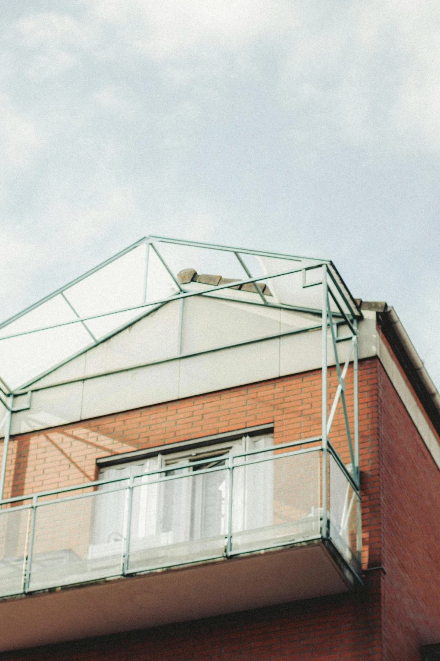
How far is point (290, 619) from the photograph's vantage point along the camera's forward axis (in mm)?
14217

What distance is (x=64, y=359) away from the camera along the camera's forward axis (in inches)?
687

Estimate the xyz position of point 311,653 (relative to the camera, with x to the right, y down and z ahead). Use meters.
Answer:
(0.99, 3.51, 13.92)

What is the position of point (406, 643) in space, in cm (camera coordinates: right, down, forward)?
(213, 357, 1465)

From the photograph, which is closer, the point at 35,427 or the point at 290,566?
the point at 290,566

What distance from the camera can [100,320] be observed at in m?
17.2

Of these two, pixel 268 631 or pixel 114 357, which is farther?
pixel 114 357

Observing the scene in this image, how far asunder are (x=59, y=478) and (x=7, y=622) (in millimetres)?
2300

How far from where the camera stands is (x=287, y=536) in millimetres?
13482

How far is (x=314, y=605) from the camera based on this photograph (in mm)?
14188

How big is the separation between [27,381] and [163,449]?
251cm

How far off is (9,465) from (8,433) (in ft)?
1.48

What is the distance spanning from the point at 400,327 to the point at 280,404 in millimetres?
1903

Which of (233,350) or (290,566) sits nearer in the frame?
(290,566)

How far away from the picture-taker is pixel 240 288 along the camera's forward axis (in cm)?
1699

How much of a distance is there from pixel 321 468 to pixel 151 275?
4.27m

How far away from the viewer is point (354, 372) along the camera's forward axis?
51.4 ft

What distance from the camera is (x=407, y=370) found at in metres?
17.0

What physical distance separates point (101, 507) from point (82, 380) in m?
2.68

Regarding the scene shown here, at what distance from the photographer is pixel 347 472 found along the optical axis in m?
14.4

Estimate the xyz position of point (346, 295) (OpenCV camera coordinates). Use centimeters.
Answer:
(159, -44, 1596)
